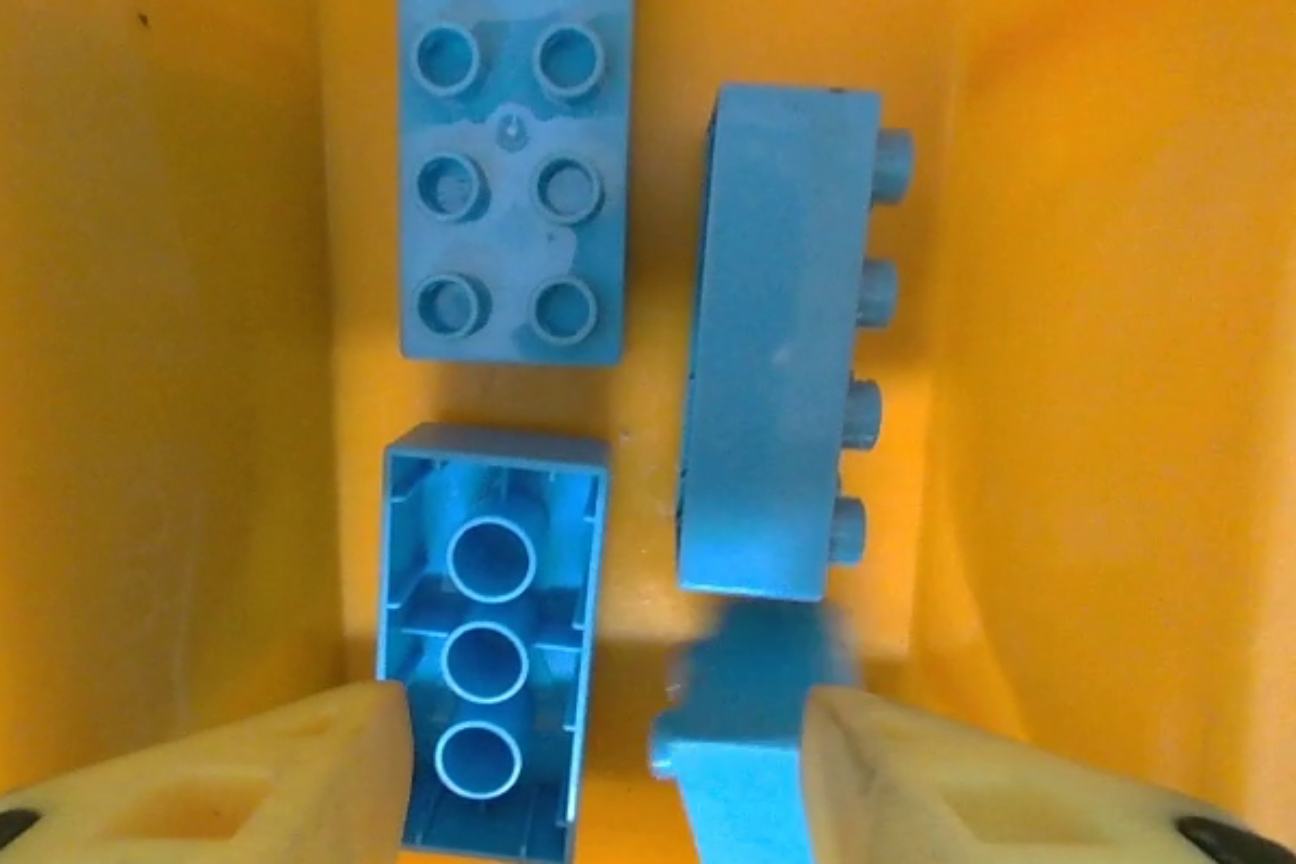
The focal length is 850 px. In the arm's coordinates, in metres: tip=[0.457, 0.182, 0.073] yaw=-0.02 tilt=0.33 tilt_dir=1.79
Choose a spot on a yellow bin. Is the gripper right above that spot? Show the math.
Yellow bin: pixel (128, 334)
Going straight down, the gripper lands at: (633, 579)
Offset right in the image ≈ -0.051 m
Offset up in the image ≈ 0.043 m
Image right, in the arm's axes = (cos(yaw), sin(yaw)) = (cos(-0.02), sin(-0.02)) = (1.000, -0.020)
Image up, in the arm's axes = (-sin(yaw), cos(yaw)) = (0.020, 1.000)
Move = offset right × image right + offset up × image up = -0.051 × (1.000, -0.020) + 0.043 × (0.020, 1.000) = (-0.050, 0.044) m
Target = tip + move = (0.457, 0.182) + (-0.050, 0.044) = (0.407, 0.226) m
Length of the move = √((-0.050)² + 0.044²) = 0.067 m
Lined up (within 0.02 m)? 0.067 ≥ 0.02, so no
